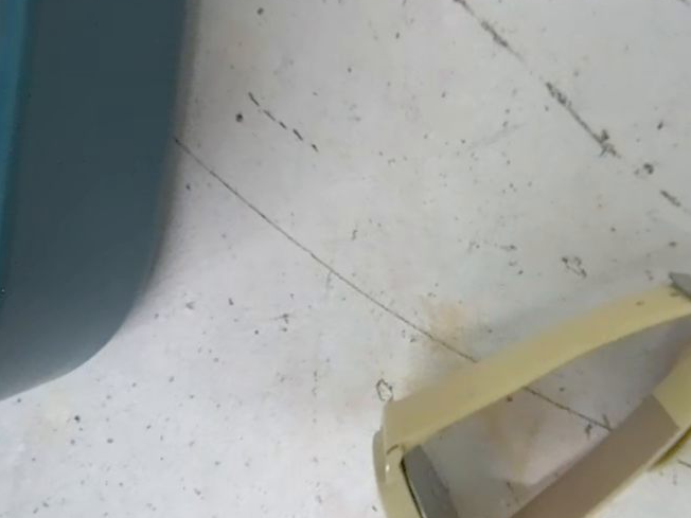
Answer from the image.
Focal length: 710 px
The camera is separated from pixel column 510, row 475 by 16 cm.
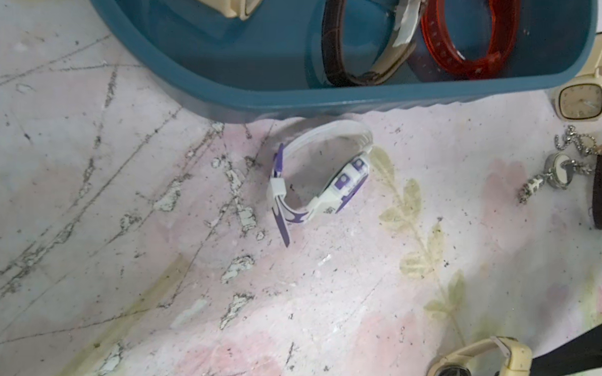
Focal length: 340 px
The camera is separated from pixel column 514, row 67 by 21 cm.
